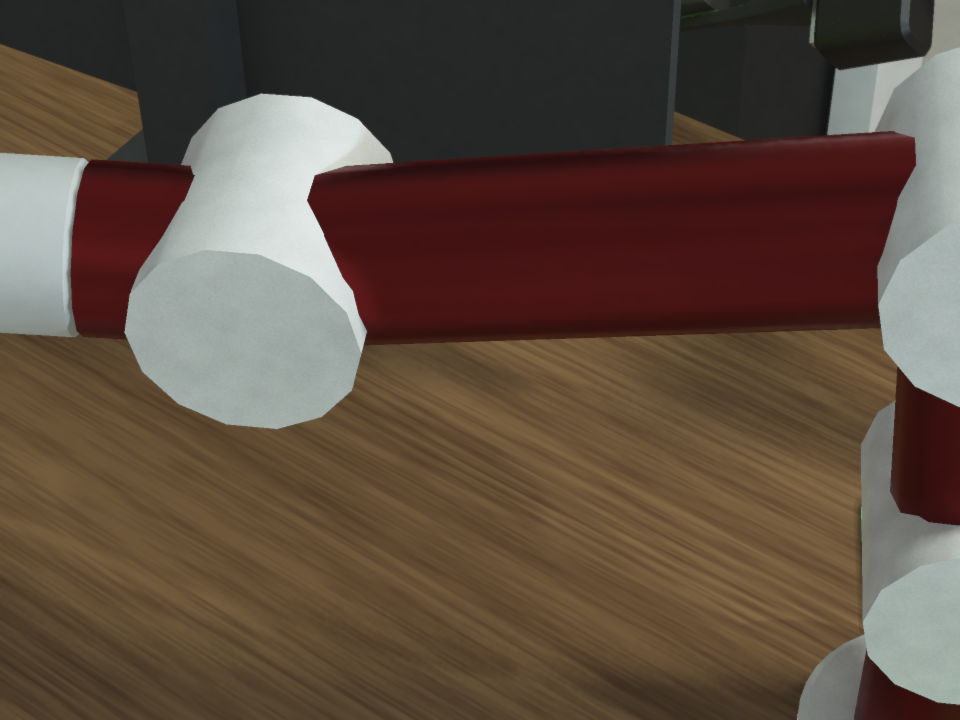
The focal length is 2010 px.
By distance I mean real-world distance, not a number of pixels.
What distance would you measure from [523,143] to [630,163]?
29.8 centimetres

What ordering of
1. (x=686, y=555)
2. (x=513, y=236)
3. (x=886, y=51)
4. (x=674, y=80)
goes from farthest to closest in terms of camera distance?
(x=886, y=51) > (x=686, y=555) > (x=674, y=80) > (x=513, y=236)

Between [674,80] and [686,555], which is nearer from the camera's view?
[674,80]

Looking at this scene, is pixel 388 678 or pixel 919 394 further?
pixel 388 678

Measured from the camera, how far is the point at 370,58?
1.022 m

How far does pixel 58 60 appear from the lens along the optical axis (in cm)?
115.2

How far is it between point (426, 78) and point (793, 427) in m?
0.268

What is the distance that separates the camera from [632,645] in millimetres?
957

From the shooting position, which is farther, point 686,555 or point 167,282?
point 686,555

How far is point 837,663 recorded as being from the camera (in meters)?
0.900

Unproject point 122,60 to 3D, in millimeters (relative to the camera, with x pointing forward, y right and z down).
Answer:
(1123, -200, -167)

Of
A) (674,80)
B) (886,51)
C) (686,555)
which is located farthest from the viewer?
(886,51)

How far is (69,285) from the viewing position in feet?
2.443

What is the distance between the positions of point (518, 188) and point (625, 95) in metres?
0.251

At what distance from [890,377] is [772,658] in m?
0.211

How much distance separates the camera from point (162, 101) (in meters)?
1.084

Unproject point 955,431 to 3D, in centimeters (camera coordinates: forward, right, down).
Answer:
(71.5, 16.9, 2.5)

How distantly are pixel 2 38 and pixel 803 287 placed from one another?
640mm

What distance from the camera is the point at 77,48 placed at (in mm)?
1137

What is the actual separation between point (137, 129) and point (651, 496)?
0.443 meters

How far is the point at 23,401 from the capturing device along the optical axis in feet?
3.563

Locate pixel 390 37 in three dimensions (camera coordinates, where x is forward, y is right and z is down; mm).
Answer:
(1005, -45, -161)

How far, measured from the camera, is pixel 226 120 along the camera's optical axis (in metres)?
0.778
